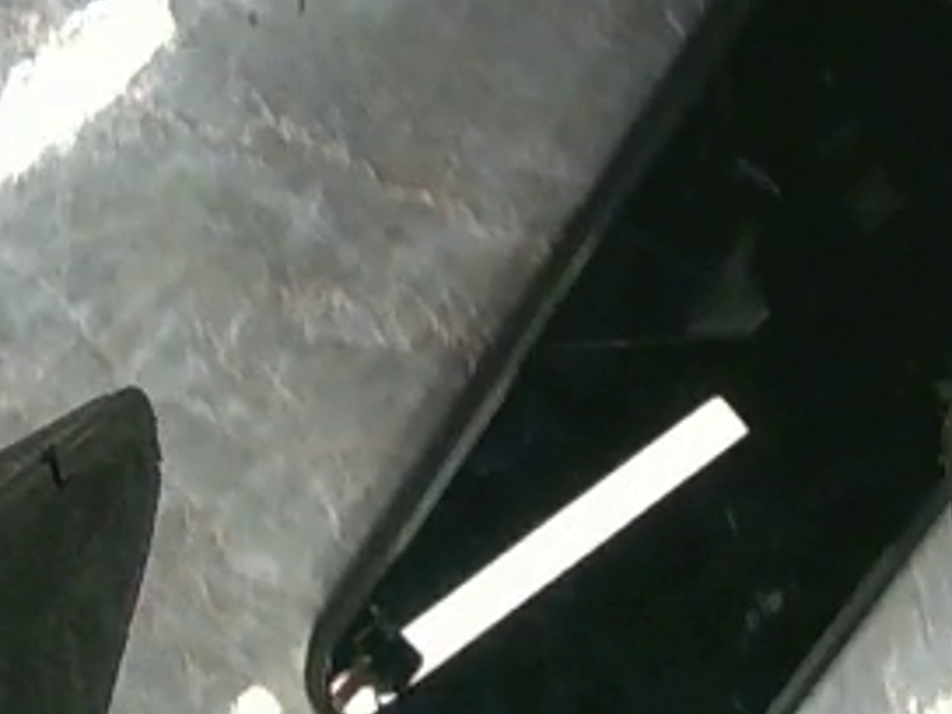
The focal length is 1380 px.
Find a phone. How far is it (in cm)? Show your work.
Position in the image: (876, 194)
Endpoints: (538, 280), (927, 530)
Apparent span = sqrt((927 - 538)^2 + (530 - 280)^2) = 462 px
Real span ≈ 7.5 cm
Distance from the camera = focal length * real span / apparent span = 1380 * 7.5 / 462 = 22.4 cm
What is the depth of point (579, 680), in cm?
22.1
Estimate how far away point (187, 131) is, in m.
0.20
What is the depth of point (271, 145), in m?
0.20
